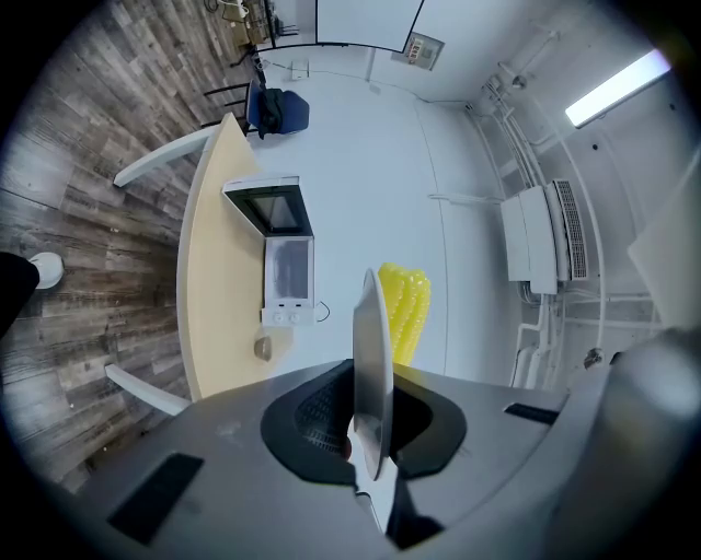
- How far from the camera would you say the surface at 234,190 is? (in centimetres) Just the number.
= 36.5
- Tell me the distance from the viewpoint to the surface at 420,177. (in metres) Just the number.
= 1.401
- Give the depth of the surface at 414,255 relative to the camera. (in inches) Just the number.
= 53.2
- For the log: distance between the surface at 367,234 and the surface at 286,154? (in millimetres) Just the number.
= 1061
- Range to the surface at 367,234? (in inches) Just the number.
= 51.2
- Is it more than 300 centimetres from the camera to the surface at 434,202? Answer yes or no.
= No.
